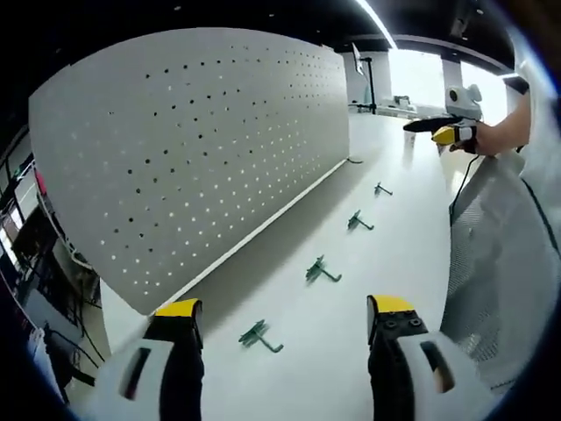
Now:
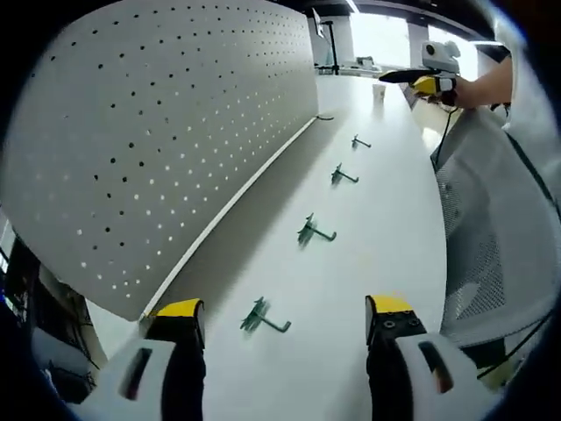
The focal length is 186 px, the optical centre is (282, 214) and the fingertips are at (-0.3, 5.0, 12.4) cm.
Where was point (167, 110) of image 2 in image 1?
[203, 127]
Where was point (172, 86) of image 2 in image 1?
[209, 106]
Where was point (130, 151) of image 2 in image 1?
[164, 157]
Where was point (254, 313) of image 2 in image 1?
[253, 331]
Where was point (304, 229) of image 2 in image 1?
[313, 267]
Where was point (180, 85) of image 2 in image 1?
[216, 107]
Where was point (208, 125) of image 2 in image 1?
[239, 152]
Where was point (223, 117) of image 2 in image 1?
[253, 144]
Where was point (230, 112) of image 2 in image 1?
[261, 140]
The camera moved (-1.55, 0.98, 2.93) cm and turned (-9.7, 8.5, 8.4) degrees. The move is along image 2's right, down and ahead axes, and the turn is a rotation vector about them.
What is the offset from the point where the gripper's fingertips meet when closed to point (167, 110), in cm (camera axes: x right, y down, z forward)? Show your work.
Match in image 1: (203, 127)
Lens distortion: too large to triangulate
Depth ≈ 15.8 cm
Right of the camera ≈ -13.2 cm
Down from the camera ≈ -11.9 cm
Offset = (right, down, depth) - fingertips = (-13.2, -11.9, 15.8) - (-0.3, 5.0, 12.4) = (-12.9, -16.9, 3.4) cm
Would the fingertips close on that exact spot? no
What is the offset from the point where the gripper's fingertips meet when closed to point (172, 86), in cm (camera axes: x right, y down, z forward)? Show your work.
Match in image 1: (209, 106)
Lens distortion: too large to triangulate
Depth ≈ 14.8 cm
Right of the camera ≈ -12.9 cm
Down from the camera ≈ -14.8 cm
Offset = (right, down, depth) - fingertips = (-12.9, -14.8, 14.8) - (-0.3, 5.0, 12.4) = (-12.6, -19.8, 2.4) cm
Would the fingertips close on that exact spot? no
